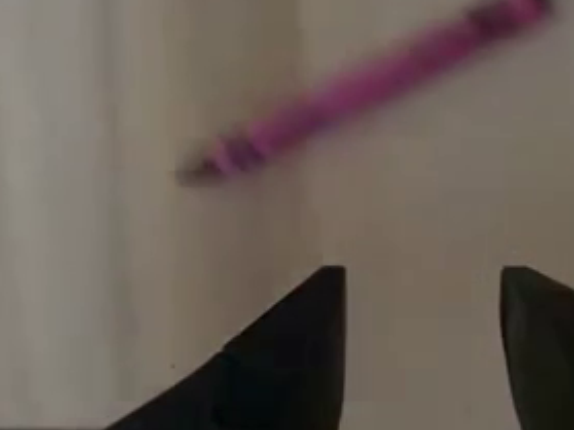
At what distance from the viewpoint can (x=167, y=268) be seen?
169mm

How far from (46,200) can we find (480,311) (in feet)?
0.369

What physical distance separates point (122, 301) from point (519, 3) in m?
0.118

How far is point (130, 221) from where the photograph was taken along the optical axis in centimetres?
17.1

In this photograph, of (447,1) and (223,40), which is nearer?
(447,1)

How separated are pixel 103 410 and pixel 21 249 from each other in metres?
0.047

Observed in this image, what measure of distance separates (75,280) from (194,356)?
3.8 centimetres

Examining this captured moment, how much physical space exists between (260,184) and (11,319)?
0.266 ft

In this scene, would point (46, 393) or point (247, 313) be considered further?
point (46, 393)

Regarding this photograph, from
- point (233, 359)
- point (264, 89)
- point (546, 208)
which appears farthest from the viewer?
point (264, 89)

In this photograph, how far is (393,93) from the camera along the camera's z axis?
0.469ft

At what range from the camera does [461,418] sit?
14.6cm

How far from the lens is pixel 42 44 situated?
17.5 cm

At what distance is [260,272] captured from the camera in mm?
160

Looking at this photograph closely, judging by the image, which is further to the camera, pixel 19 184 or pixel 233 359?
pixel 19 184

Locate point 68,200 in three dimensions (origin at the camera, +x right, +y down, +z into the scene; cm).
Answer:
(-5.4, -0.4, 17.7)

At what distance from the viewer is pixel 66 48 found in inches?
6.79

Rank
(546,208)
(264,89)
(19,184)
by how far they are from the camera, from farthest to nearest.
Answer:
(19,184), (264,89), (546,208)

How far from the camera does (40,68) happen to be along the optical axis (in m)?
0.176

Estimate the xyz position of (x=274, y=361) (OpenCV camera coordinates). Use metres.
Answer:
(-0.001, 0.015, 0.072)

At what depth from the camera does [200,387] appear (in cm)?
6.8

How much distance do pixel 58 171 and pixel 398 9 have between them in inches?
3.75

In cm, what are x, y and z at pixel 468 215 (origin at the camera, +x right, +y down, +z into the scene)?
(3.9, 0.0, 14.0)
